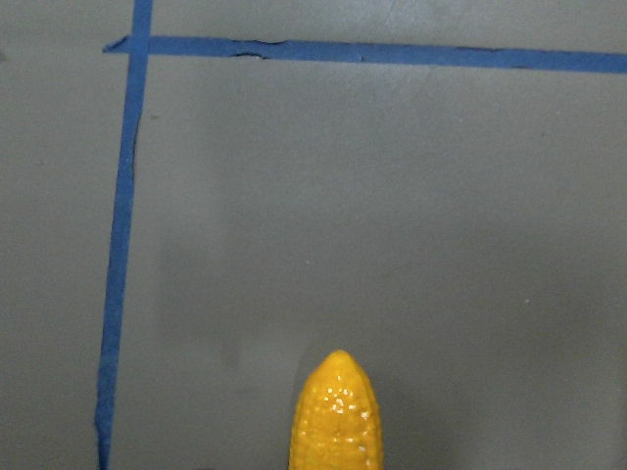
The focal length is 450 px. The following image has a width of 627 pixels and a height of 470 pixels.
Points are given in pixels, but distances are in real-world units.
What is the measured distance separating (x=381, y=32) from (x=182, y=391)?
7.98 inches

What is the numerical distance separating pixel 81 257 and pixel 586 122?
257 mm

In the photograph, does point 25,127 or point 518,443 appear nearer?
point 518,443

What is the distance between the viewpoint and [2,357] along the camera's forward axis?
9.01 inches

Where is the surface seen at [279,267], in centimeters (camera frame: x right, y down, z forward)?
(-1.7, 1.7, 22.3)

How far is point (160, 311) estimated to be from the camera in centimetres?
22.5

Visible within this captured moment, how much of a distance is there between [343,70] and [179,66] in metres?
0.083

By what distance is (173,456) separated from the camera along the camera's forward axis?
0.221m

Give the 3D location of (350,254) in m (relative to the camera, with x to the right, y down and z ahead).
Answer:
(0.017, 0.010, 0.221)

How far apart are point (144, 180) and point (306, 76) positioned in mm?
96

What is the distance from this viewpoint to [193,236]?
0.226 metres

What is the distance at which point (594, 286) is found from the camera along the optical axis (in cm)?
21.5

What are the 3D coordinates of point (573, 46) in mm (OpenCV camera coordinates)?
(126, -91, 220)

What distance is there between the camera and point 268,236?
0.734ft

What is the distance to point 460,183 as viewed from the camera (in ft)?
0.722

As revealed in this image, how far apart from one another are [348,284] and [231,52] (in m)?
0.130

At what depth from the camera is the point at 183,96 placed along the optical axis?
9.03 inches

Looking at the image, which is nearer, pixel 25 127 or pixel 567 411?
pixel 567 411

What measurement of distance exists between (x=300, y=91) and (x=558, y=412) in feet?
0.651

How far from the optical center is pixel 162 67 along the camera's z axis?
231 mm
